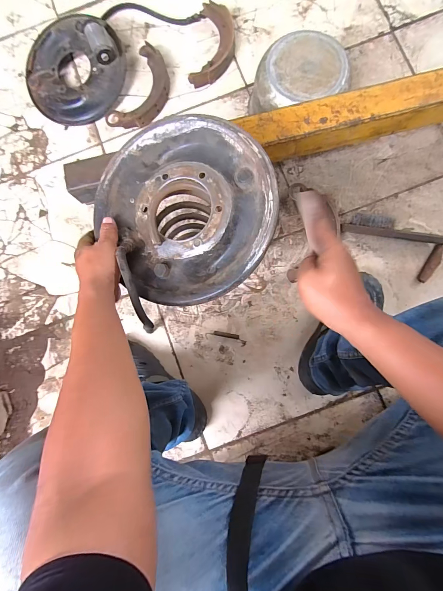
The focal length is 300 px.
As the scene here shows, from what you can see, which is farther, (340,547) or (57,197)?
(57,197)

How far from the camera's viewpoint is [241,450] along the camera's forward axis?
0.667 meters

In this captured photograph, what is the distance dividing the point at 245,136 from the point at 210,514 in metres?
0.447

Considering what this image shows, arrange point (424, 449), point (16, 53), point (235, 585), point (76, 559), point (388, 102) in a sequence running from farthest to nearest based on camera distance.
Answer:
point (16, 53), point (388, 102), point (424, 449), point (235, 585), point (76, 559)

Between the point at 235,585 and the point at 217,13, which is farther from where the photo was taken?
the point at 217,13

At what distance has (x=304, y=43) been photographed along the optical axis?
619 millimetres

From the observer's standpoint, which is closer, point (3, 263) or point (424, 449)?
point (424, 449)

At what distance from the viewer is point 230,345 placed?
69.3 centimetres

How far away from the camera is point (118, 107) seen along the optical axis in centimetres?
75.8

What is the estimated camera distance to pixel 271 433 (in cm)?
66.8

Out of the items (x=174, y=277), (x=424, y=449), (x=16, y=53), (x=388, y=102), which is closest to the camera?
(x=424, y=449)

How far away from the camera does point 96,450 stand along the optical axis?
246mm

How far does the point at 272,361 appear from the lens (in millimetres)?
686

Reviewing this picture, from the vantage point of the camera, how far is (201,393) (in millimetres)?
685

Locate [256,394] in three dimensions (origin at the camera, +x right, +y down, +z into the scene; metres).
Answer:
(0.081, 0.229, 0.681)

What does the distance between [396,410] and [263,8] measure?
970 millimetres

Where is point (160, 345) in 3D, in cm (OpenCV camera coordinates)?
(-14.6, 11.8, 70.1)

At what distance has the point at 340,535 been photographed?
11.35 inches

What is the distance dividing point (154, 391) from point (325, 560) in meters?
0.333

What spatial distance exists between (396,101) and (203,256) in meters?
0.498

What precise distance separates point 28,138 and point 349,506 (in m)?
1.014

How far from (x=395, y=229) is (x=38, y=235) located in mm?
876

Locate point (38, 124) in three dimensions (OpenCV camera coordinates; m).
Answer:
(-0.481, -0.450, 0.776)
